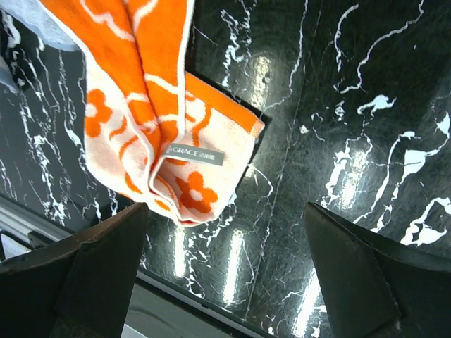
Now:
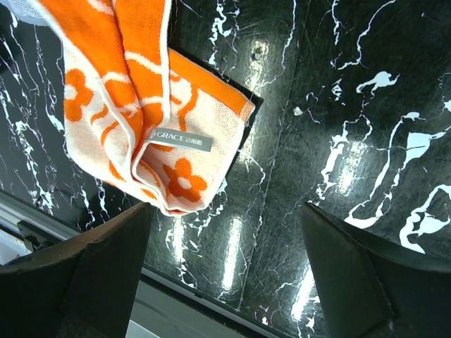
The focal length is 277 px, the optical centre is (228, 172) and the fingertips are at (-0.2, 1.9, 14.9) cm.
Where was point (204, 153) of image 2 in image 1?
[216, 167]
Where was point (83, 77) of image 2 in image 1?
[103, 97]
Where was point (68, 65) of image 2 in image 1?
[91, 86]
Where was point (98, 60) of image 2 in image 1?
[122, 82]
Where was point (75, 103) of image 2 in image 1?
[95, 120]
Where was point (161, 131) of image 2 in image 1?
[177, 146]
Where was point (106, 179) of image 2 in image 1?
[122, 191]
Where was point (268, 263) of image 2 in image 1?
[275, 272]
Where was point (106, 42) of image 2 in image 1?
[129, 66]
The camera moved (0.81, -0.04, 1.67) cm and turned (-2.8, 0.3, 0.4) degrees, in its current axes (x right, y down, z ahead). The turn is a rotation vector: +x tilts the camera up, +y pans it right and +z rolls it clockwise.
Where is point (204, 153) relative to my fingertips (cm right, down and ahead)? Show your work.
In image 1: (216, 167)
Lens distortion: small
With the camera's turn undone = (216, 167) rotated by (2.8, -0.3, -0.4) degrees = (214, 154)
Disparity in x = 214 − 204 = 10 px
Pixels from centre = 214 − 228 = -14 px
Depth = (focal length × move right − pixels from centre × move ahead) ÷ disparity = (277 × 0.81 − (-14) × 1.67) ÷ 10 = (224.37 − (-23.38)) ÷ 10 = 247.75 ÷ 10 = 24.8 cm
Right of the camera = (x − centre x) × depth ÷ focal length = (204 − 228) × 24.8 ÷ 277 = -2.1 cm
Down from the camera = (y − centre y) × depth ÷ focal length = (153 − 172) × 24.8 ÷ 277 = -1.7 cm
From the fingertips = (right, down, depth) − fingertips = (-2.1, -1.7, 24.8) − (-0.2, 1.9, 14.9) = (-1.9, -3.6, 9.9) cm
If I closed now, would that point be between the fingertips? no
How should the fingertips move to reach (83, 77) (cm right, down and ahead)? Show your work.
In image 1: (103, 97)
Lens distortion: small
With the camera's turn undone = (103, 97) rotated by (2.8, -0.3, -0.4) degrees = (99, 83)
Disparity in x = 99 − 83 = 16 px
Pixels from centre = 99 − 228 = -129 px
Depth = (focal length × move right − pixels from centre × move ahead) ÷ disparity = (277 × 0.81 − (-129) × 1.67) ÷ 16 = (224.37 − (-215.43)) ÷ 16 = 439.8 ÷ 16 = 27.5 cm
Right of the camera ≈ -14.6 cm
Down from the camera ≈ -9.4 cm
From the fingertips = (right, down, depth) − fingertips = (-14.6, -9.4, 27.5) − (-0.2, 1.9, 14.9) = (-14.4, -11.3, 12.6) cm
If I closed now, would that point be between the fingertips? no
